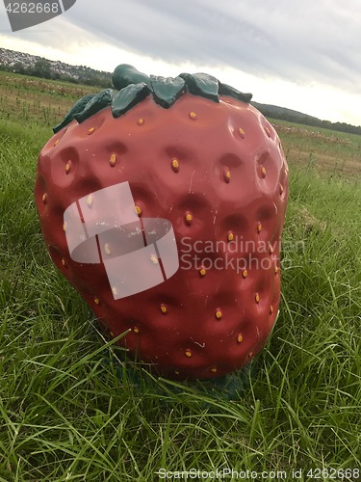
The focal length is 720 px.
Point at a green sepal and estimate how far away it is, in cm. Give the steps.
Location: (74, 111)
Edges: (54, 133), (91, 93)
Size in the image = sqrt((91 - 54)^2 + (133 - 93)^2) = 54 px
True size ≈ 17.6 cm
Distance from the camera = focal length * true size / size in the image = 720 * 17.6 / 54 = 234.7 cm
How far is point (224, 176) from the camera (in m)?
2.120
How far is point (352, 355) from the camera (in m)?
2.579
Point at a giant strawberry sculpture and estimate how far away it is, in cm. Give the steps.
Location: (176, 198)
Edges: (124, 65), (214, 377)
Size in the image = sqrt((214 - 124)^2 + (377 - 65)^2) = 325 px
True size ≈ 98.6 cm
Distance from the camera = focal length * true size / size in the image = 720 * 98.6 / 325 = 218.4 cm
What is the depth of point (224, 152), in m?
2.118
